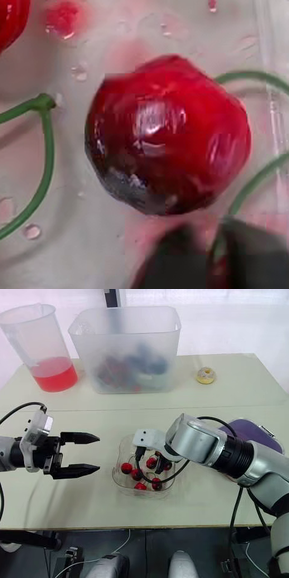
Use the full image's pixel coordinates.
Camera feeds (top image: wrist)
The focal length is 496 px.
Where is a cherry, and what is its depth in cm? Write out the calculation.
Pixel: (168, 135)
Edge pixels: (100, 89), (226, 187)
Size in pixels = sqrt((226 - 100)^2 + (187 - 89)^2) = 160 px
Physical size: about 3.0 cm
Distance = focal length * physical size / size in pixels = 496 * 3.0 / 160 = 9.3 cm
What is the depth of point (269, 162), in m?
0.12
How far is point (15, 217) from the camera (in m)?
0.11
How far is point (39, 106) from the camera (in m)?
0.11
